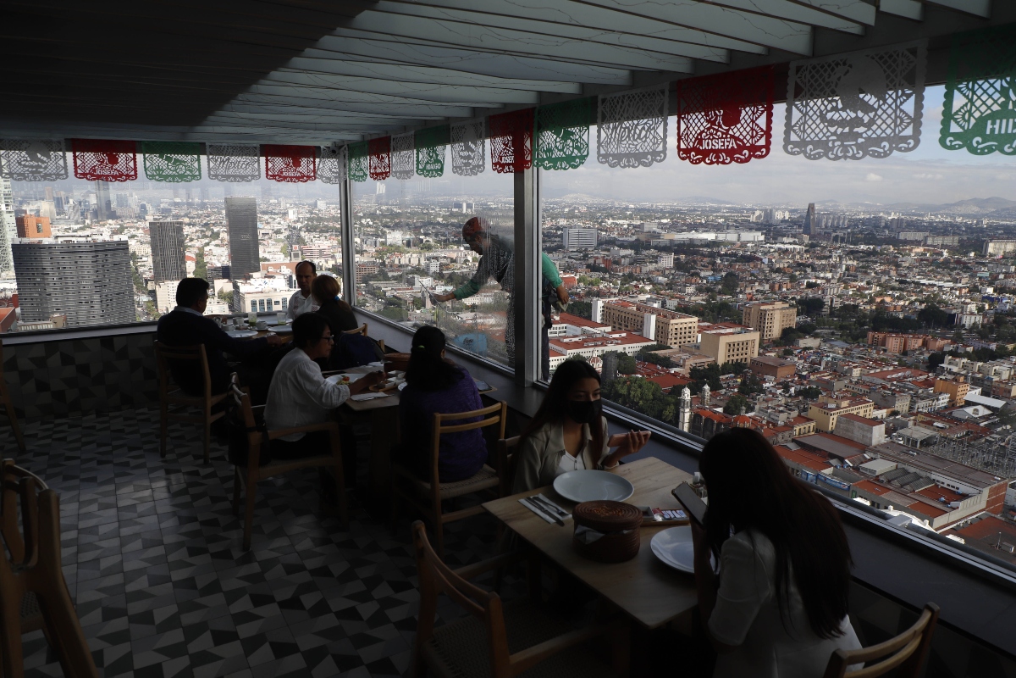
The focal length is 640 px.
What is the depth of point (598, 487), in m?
2.295
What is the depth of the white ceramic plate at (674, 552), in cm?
188.3
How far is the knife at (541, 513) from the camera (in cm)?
214.3
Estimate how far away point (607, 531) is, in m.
1.837
